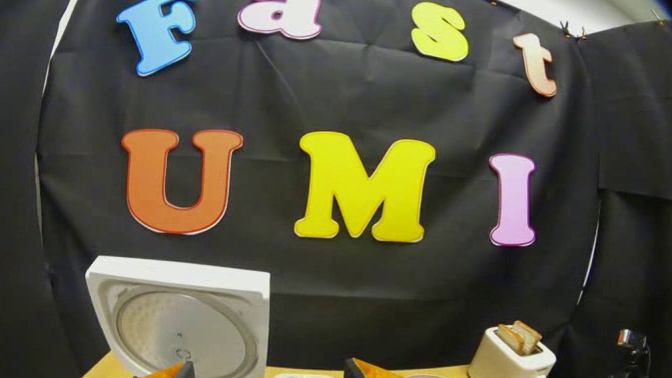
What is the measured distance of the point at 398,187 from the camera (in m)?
0.782

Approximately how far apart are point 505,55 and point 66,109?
1251 mm

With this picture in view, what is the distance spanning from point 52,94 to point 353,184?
87.7 cm

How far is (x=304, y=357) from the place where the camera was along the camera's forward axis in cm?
74.1

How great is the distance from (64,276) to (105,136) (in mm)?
467

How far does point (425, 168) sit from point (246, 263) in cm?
52.2

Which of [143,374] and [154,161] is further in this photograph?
[154,161]

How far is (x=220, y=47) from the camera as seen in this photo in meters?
0.732

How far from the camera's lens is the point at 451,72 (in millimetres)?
787

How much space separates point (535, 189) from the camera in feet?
2.541

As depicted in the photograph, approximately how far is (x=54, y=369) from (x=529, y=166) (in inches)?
59.89

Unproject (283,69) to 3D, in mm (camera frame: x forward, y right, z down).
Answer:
(752, -121, -347)

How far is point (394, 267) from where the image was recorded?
781mm

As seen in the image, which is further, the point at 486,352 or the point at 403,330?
the point at 403,330

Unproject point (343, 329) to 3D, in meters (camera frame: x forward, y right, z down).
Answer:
(0.755, 0.032, 0.409)

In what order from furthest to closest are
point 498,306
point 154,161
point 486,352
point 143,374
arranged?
1. point 498,306
2. point 154,161
3. point 486,352
4. point 143,374

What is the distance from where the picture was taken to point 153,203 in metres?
0.699

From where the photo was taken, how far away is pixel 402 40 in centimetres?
77.5

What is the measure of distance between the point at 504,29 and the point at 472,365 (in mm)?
1077

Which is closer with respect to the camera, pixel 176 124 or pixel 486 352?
pixel 486 352

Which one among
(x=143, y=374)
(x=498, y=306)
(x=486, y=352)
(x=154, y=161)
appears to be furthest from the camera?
(x=498, y=306)

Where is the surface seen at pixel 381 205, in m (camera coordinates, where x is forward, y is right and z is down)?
(0.784, 0.114, 0.044)

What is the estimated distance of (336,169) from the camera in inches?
30.33
